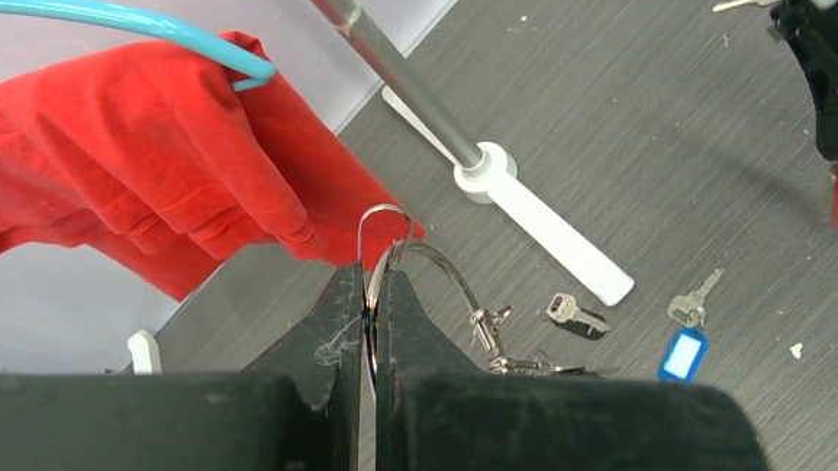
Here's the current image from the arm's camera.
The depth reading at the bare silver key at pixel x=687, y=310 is 42.7 cm.
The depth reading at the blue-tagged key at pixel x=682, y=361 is 41.5 cm.
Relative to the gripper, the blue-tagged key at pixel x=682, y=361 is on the right.
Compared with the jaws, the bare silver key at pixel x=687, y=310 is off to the right.
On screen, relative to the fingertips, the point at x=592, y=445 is lower.
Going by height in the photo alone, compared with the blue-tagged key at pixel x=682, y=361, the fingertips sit higher.
